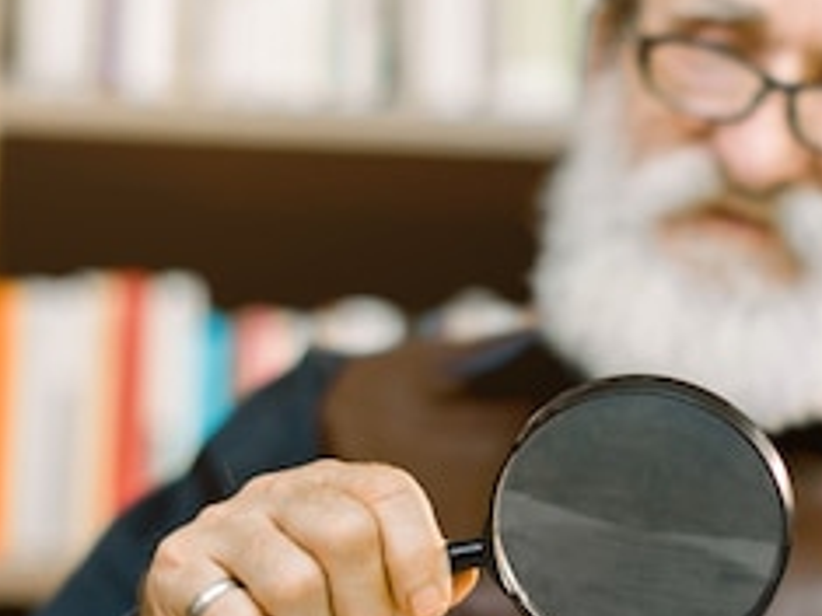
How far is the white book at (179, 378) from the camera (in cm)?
182.4
